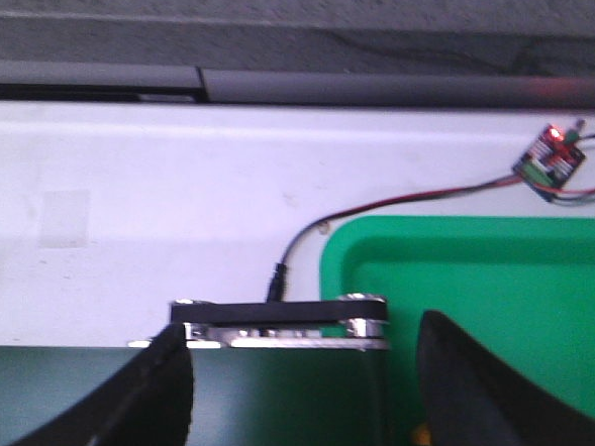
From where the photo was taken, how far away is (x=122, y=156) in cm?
34.5

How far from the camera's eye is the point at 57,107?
1.169 ft

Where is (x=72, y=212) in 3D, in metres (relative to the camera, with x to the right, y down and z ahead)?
(-0.148, -0.007, 0.330)

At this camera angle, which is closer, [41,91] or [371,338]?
[371,338]

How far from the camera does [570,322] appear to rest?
315 mm

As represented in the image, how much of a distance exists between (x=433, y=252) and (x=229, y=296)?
0.428ft

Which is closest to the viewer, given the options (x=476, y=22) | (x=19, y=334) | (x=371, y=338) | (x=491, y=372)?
(x=491, y=372)

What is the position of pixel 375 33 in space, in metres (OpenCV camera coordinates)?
(0.043, -0.105, 0.277)

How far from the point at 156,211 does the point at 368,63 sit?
0.545 feet

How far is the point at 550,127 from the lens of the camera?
353 mm

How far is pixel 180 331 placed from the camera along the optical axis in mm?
105

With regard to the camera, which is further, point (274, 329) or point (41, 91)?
point (41, 91)

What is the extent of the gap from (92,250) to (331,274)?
0.510 ft

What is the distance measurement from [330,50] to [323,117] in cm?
7.5

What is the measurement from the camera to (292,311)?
0.253 metres

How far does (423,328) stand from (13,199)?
12.35 inches

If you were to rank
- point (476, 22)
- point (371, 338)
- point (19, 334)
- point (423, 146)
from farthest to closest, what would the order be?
point (423, 146) > point (19, 334) > point (476, 22) > point (371, 338)

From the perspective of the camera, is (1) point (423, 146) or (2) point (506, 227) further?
(1) point (423, 146)

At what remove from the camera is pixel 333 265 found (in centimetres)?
28.8

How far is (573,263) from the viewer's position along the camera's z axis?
1.061 ft

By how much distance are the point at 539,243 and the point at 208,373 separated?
210mm

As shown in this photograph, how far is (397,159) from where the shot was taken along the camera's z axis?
34.9 cm

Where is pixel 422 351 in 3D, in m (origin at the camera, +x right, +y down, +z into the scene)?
(0.027, 0.028, 0.109)
